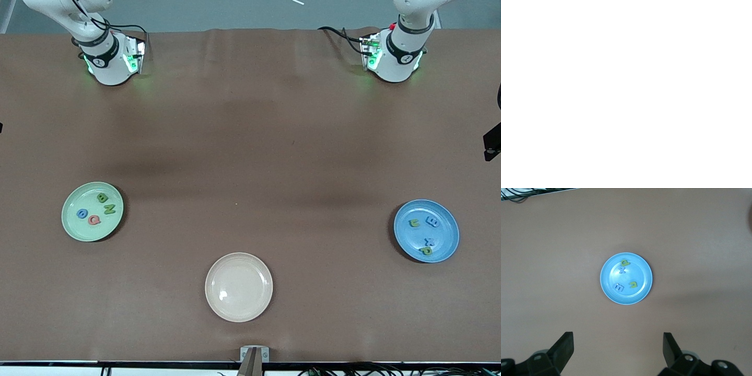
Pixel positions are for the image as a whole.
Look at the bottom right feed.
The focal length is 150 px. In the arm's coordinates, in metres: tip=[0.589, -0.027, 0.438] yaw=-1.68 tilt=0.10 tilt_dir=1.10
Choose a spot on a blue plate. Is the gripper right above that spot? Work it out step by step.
Blue plate: pixel (639, 294)
Spot straight below the gripper: (635, 293)
Error right in the picture ≈ 0.016 m
Error up in the picture ≈ -0.004 m
Picture right, in the arm's axes = (cos(yaw), sin(yaw)) = (cos(-1.68), sin(-1.68)) = (-0.109, -0.994)
Picture up, in the arm's axes = (-sin(yaw), cos(yaw)) = (0.994, -0.109)
Move = error right × picture right + error up × picture up = 0.016 × (-0.109, -0.994) + (-0.004) × (0.994, -0.109) = (-0.006, -0.015) m
Target = tip + move = (0.589, -0.027) + (-0.006, -0.015) = (0.583, -0.042) m
Distance to move = √((-0.006)² + (-0.015)²) = 0.016 m
Lined up (within 0.02 m)? 0.016 < 0.02, so yes
